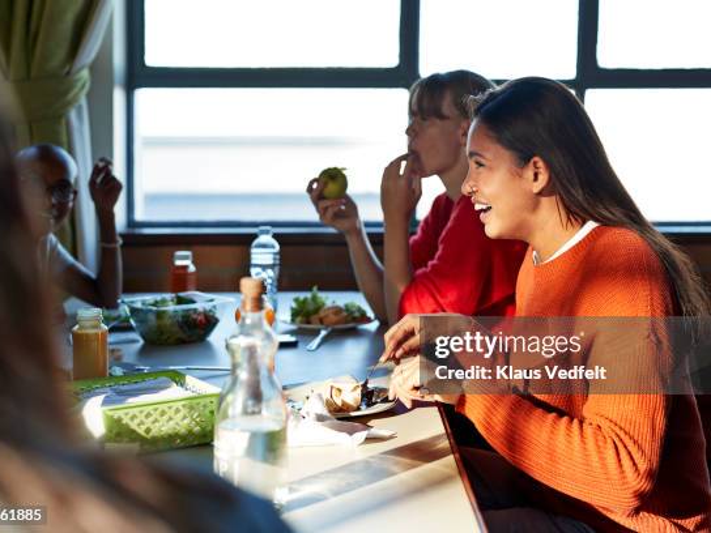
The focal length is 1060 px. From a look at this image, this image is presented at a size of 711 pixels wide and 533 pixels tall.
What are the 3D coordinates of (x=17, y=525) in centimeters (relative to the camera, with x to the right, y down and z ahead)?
(-15, 11, 46)

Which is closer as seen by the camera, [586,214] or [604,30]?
[586,214]

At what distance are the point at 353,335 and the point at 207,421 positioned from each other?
1.03 metres

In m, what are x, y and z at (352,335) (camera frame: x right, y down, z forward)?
(-0.01, 0.16, 2.39)

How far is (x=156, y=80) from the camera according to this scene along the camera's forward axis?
12.7 ft

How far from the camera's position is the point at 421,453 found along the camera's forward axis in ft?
4.53

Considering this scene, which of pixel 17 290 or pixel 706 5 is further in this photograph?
pixel 706 5

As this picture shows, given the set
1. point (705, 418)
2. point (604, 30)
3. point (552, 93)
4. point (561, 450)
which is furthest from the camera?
point (604, 30)

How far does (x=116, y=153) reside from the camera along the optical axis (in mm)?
3775

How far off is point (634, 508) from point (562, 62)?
2749 mm

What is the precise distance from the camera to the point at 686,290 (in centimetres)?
148

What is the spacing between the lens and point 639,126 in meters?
4.05

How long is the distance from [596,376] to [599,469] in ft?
0.48

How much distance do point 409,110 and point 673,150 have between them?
1970 millimetres

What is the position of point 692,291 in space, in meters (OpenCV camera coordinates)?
(0.47, 0.04, 1.49)

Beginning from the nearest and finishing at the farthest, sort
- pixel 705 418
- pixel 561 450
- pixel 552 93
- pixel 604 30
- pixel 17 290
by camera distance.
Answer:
1. pixel 17 290
2. pixel 561 450
3. pixel 552 93
4. pixel 705 418
5. pixel 604 30

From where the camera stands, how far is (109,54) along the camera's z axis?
367cm

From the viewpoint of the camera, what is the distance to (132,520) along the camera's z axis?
0.43 m

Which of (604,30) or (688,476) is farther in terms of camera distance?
(604,30)

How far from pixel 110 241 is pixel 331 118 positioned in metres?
1.37

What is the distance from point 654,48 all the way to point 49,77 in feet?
7.13

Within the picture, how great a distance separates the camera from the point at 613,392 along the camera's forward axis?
4.49ft

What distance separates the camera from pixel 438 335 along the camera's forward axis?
1.78 meters
